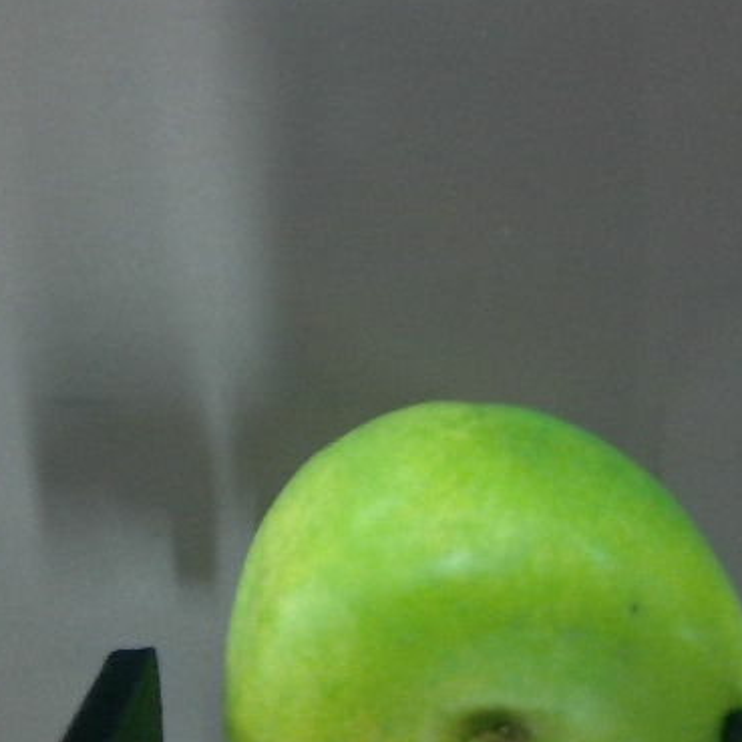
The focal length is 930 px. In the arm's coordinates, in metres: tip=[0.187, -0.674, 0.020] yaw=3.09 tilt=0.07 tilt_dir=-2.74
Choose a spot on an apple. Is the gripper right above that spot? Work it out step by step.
Apple: at (483, 618)
Where the gripper would land: (437, 665)
Error right in the picture ≈ 0.002 m
Error up in the picture ≈ 0.021 m
Picture right, in the arm's axes = (cos(yaw), sin(yaw)) = (cos(3.09), sin(3.09)) = (-0.999, 0.052)
Picture up, in the arm's axes = (-sin(yaw), cos(yaw)) = (-0.052, -0.999)
Move = error right × picture right + error up × picture up = 0.002 × (-0.999, 0.052) + 0.021 × (-0.052, -0.999) = (-0.003, -0.021) m
New position = tip + move = (0.187, -0.674) + (-0.003, -0.021) = (0.184, -0.695) m
Length of the move = √((-0.003)² + (-0.021)²) = 0.021 m
Lined up (within 0.02 m)? 0.021 ≥ 0.02, so no
